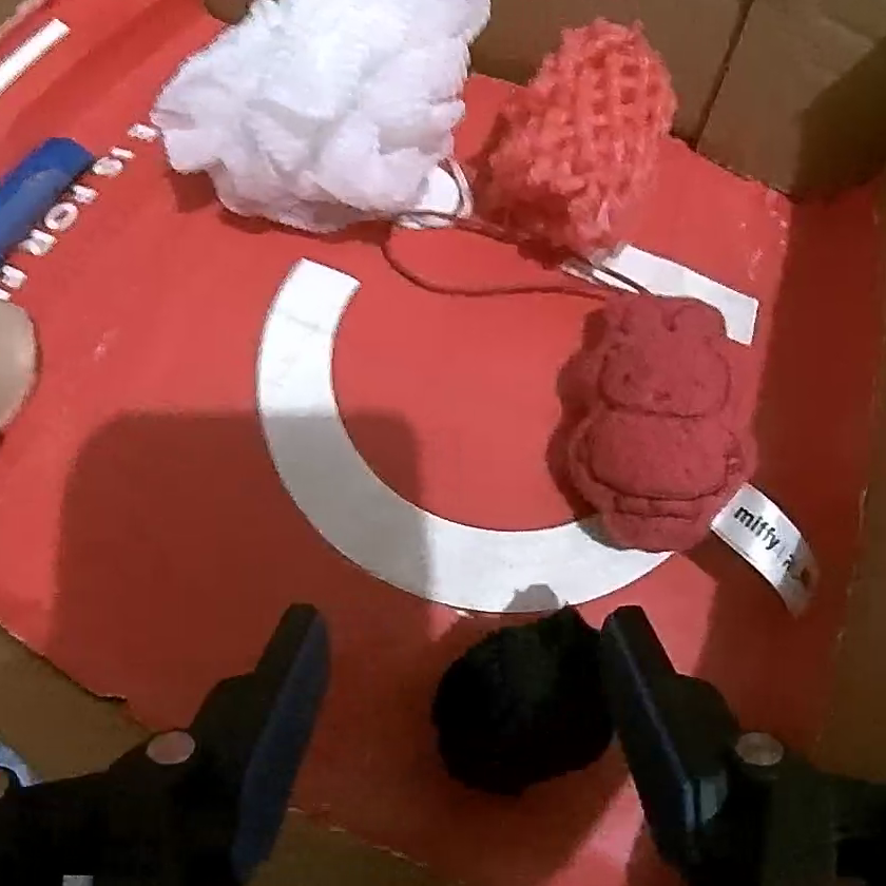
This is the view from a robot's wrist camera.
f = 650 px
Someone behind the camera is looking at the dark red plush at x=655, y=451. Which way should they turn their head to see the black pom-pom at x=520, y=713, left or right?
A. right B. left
B. left
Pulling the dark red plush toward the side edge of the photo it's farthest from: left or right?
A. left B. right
A. left
